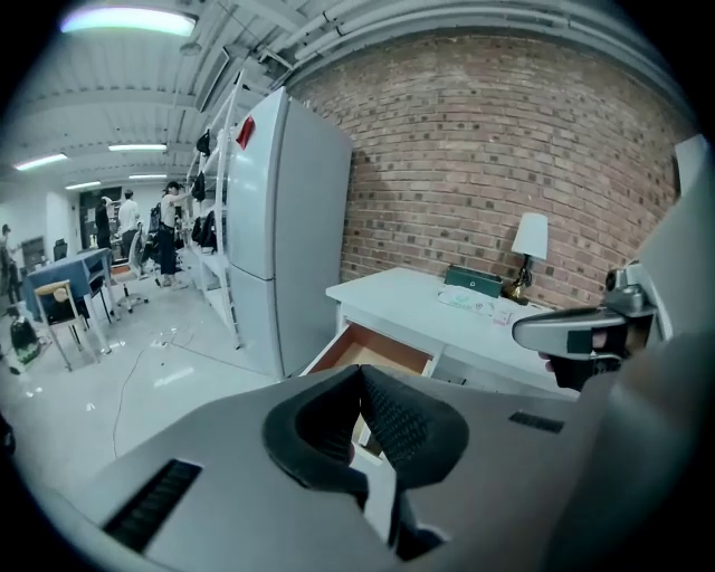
[INFO] nearer item, the point at column 456, row 370 vs the point at column 366, row 330: point at column 366, row 330
[INFO] drawer pixel: column 371, row 350
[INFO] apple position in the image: No apple in this image.
[INFO] far object the point at column 301, row 250 vs the point at column 304, row 311: point at column 304, row 311
